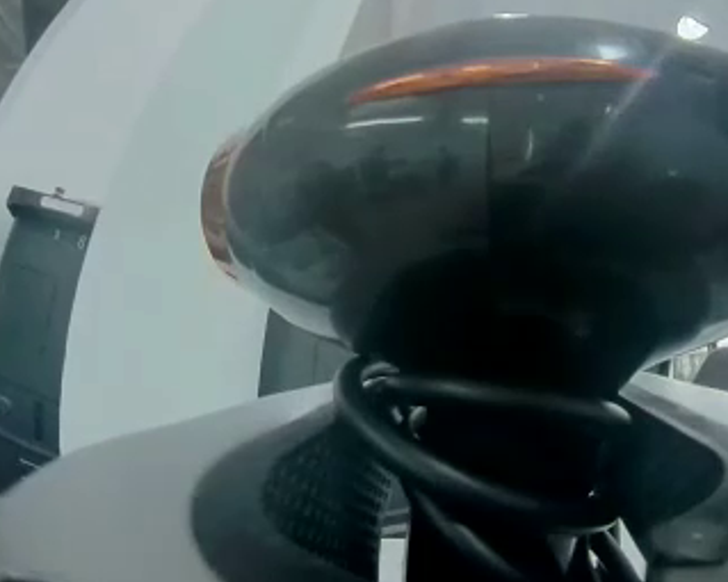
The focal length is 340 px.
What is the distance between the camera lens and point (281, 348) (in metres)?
0.750

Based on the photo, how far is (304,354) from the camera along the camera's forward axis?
0.747 m

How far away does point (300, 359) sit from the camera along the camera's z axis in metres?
0.745

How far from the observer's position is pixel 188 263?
478 millimetres

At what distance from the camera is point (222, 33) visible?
0.525 meters

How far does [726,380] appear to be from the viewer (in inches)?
32.26
